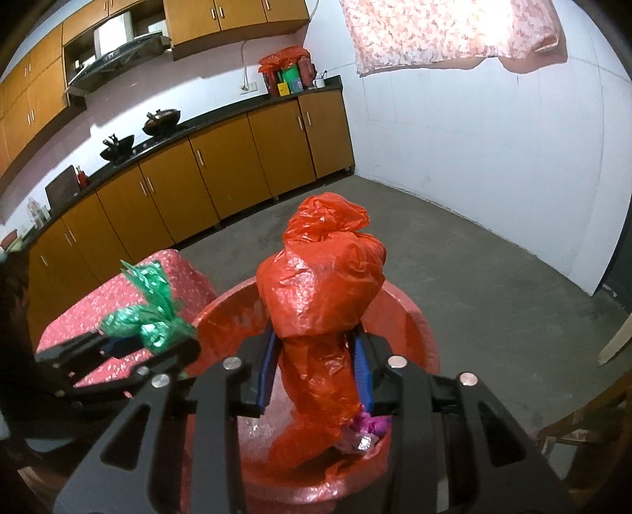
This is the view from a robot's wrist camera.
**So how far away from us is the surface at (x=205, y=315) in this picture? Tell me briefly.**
Approximately 27.3 cm.

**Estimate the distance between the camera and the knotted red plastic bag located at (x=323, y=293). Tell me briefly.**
It's roughly 8.9 cm from the lens.

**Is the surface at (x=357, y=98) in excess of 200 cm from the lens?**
no

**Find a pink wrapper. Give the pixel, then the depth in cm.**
(x=372, y=426), 19.2 cm

